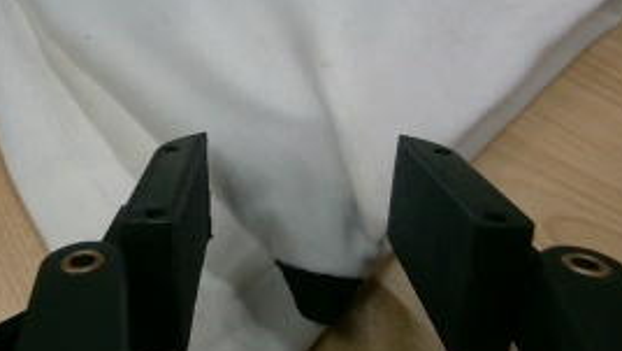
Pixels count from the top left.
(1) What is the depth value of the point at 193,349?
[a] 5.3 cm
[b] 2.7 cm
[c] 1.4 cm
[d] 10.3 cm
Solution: d
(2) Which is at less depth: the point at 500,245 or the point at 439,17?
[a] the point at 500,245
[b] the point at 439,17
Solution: a
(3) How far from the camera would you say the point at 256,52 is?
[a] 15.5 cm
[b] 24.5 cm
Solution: a
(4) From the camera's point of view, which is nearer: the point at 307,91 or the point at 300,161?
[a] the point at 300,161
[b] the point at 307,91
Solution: a
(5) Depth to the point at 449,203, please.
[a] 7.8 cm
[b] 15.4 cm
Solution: a
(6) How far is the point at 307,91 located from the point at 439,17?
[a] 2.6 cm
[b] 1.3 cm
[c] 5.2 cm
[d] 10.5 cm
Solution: c
